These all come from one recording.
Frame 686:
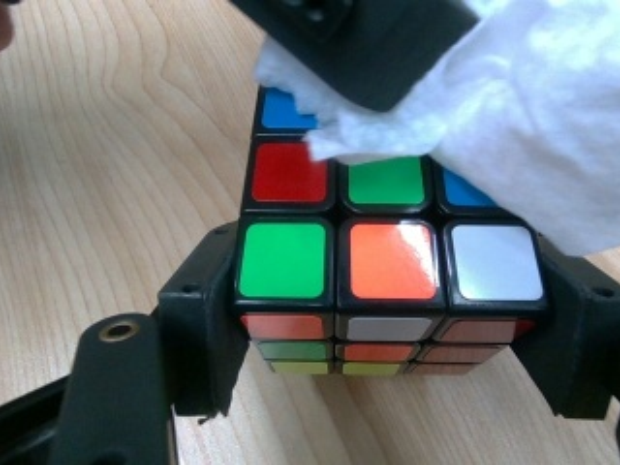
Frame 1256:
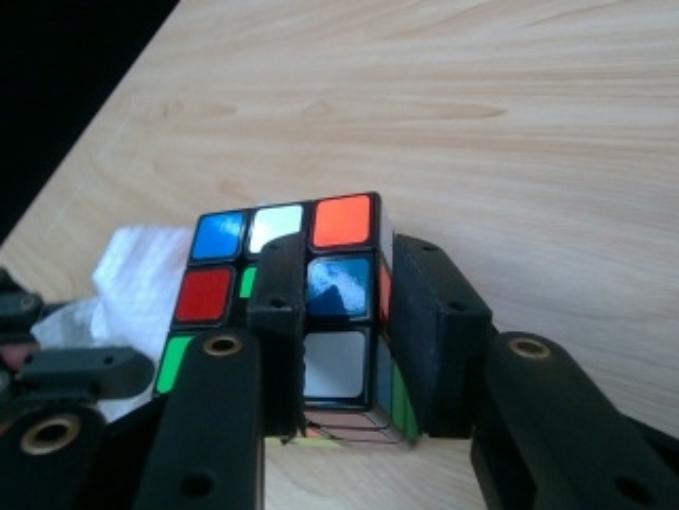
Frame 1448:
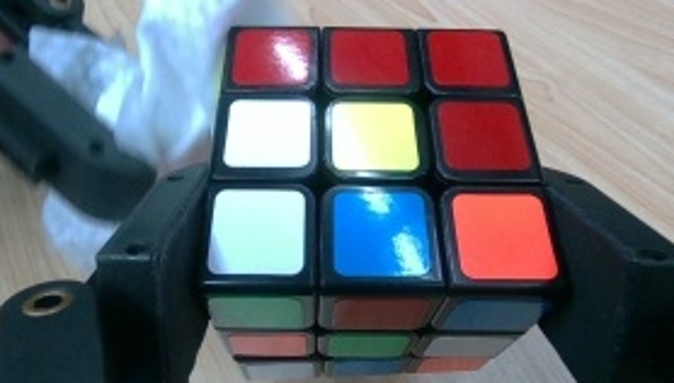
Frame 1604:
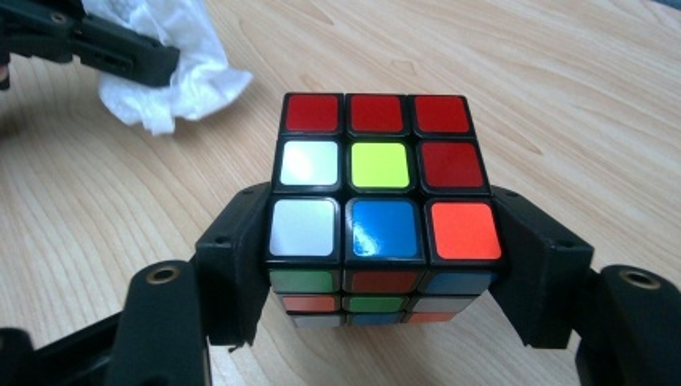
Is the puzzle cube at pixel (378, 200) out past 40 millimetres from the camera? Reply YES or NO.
YES

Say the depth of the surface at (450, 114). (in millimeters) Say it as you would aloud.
Ninety millimetres

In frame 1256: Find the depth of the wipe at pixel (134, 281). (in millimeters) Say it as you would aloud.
One hundred forty-two millimetres

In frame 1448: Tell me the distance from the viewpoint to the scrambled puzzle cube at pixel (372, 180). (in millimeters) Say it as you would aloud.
Seventy-eight millimetres

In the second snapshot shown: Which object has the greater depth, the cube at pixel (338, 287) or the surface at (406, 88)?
The surface at (406, 88)

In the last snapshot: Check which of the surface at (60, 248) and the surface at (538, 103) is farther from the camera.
The surface at (538, 103)

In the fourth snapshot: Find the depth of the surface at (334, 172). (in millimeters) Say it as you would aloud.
Eighty millimetres

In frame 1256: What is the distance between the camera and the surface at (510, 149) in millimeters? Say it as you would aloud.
One hundred seventy-five millimetres

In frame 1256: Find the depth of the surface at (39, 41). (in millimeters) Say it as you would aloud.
Four hundred twenty-seven millimetres

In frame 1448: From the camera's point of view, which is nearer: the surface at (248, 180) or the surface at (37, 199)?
The surface at (248, 180)

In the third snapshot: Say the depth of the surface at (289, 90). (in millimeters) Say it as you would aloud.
Eighty-five millimetres

